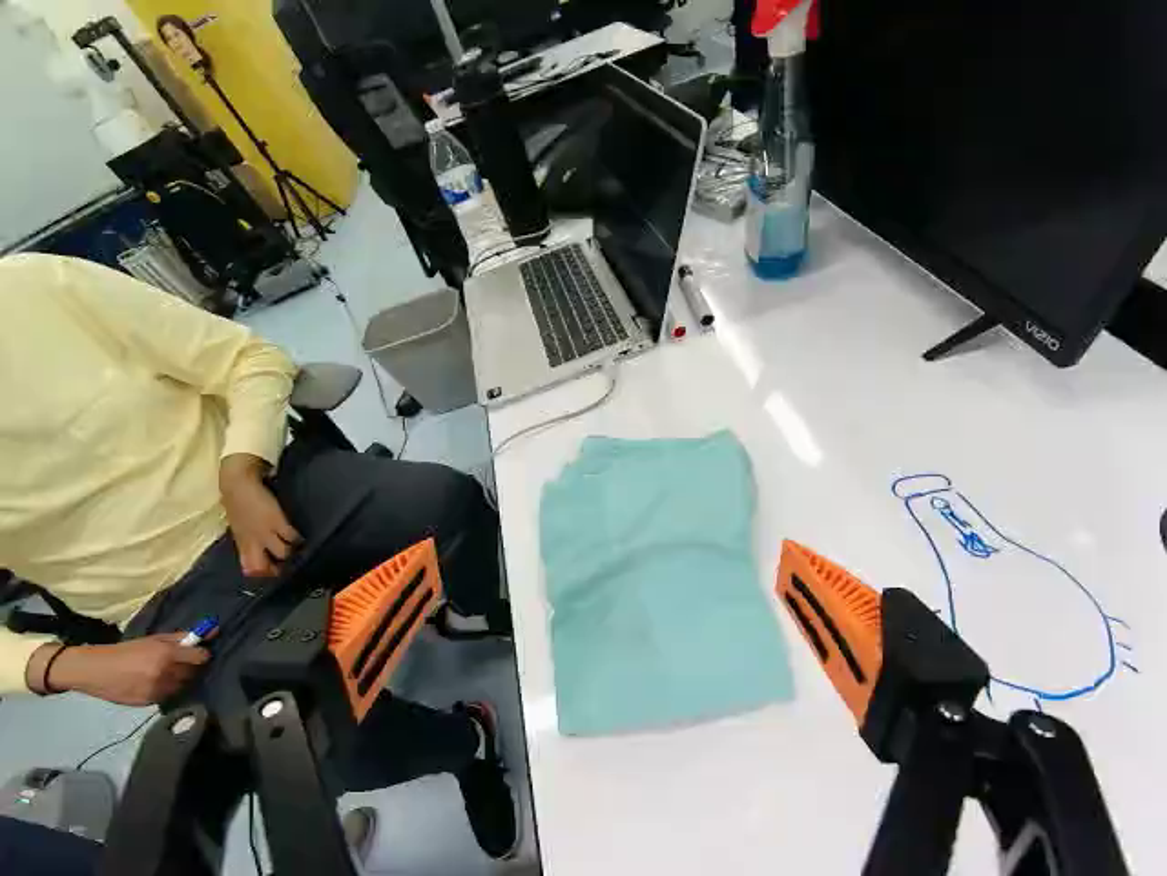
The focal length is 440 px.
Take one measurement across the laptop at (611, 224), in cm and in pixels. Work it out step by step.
Actual size ~ 33.7 cm
Opposite edges: (515, 398), (678, 103)
Size in the image = sqrt((678 - 515)**2 + (398 - 103)**2) = 337 px
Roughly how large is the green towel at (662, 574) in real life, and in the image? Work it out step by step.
Actual size ~ 23.5 cm
Opposite edges: (650, 440), (677, 723)
Size in the image = sqrt((677 - 650)**2 + (723 - 440)**2) = 284 px
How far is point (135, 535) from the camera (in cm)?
61.4
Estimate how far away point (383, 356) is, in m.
1.471
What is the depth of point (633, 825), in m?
0.268
